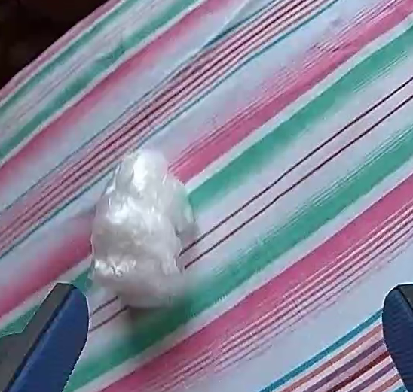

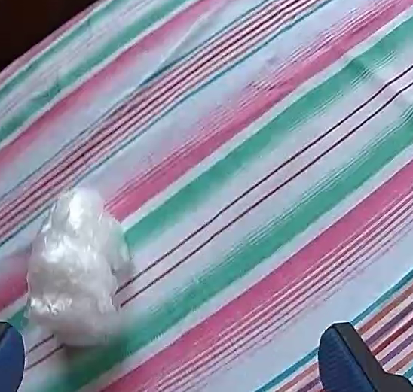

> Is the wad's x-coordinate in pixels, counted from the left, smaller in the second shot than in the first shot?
Yes.
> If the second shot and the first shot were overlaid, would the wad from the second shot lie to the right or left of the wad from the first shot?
Left.
